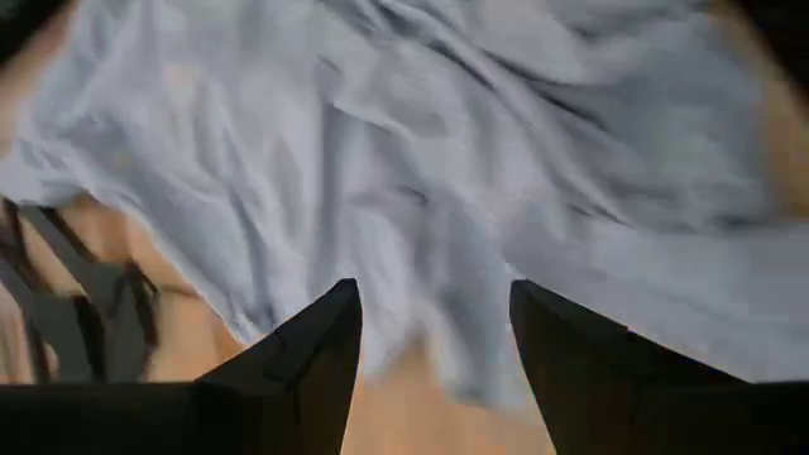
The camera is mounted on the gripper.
the cloth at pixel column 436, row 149 forward distance from tips along the gripper's axis - 11.4 centimeters
wrist frame vert delta from the gripper axis to the cloth - 1.9 centimeters up
